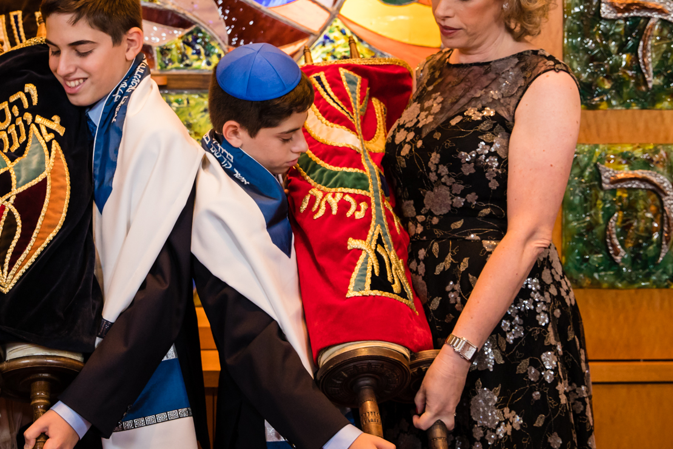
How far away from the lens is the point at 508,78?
2.05 meters

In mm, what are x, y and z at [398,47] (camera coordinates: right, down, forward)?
(223, -641, 3205)

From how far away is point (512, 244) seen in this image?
1.91 metres

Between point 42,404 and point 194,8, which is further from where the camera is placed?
point 194,8

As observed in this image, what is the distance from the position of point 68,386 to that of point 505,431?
0.93m

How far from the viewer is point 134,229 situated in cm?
179

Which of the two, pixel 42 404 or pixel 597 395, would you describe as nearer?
pixel 42 404

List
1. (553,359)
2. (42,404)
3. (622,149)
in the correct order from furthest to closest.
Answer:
(622,149)
(553,359)
(42,404)

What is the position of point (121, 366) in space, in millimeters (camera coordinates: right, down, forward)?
(-426, 282, 1739)

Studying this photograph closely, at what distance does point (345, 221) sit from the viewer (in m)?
1.86

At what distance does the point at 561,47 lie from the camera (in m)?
2.91

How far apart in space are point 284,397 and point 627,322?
5.42ft

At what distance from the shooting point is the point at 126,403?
5.77 feet

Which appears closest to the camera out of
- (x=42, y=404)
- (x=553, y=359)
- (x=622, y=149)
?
(x=42, y=404)

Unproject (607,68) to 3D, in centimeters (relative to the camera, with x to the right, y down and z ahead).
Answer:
(86, -50, 293)

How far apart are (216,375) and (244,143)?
3.32ft

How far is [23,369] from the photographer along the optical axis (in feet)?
5.57

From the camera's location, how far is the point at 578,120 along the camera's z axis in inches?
78.9

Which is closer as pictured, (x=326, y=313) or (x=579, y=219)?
(x=326, y=313)

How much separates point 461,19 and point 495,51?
12 centimetres

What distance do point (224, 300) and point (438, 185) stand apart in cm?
56

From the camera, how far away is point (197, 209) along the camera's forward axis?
72.8 inches

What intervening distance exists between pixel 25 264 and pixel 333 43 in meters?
1.75
